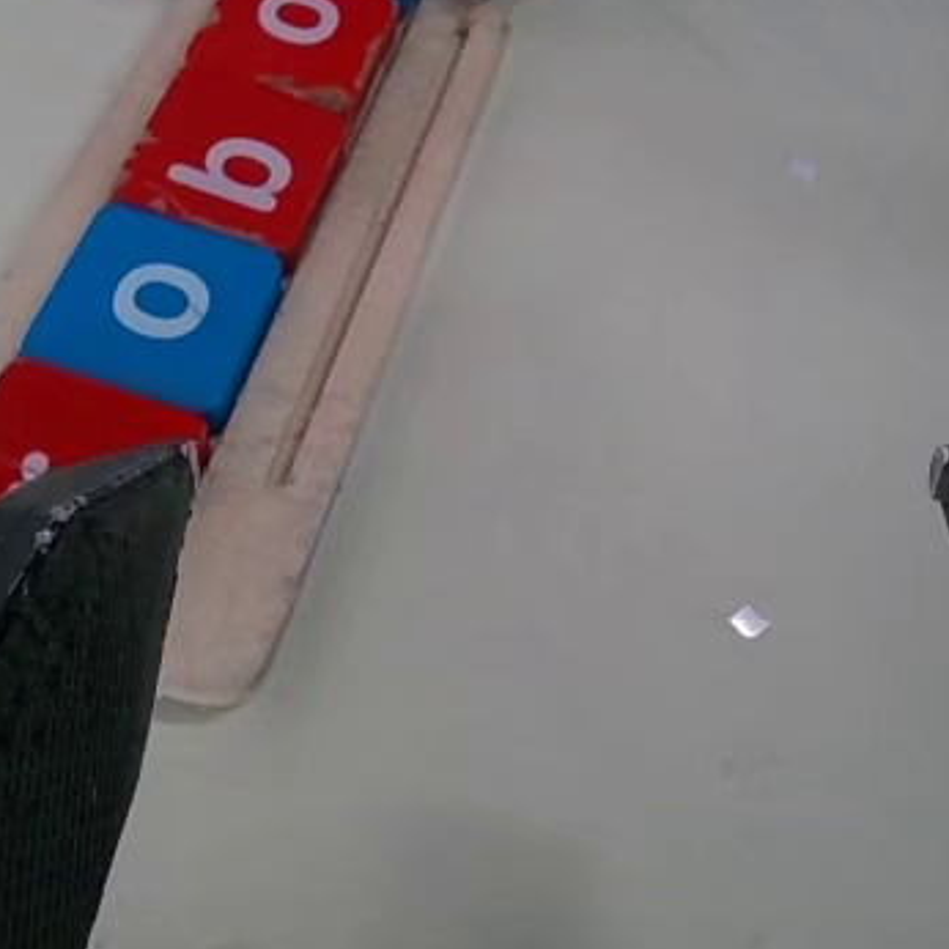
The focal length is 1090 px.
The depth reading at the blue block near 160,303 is 165 mm.
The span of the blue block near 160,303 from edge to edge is 32 mm.
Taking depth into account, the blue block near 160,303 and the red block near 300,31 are 62 mm apart.
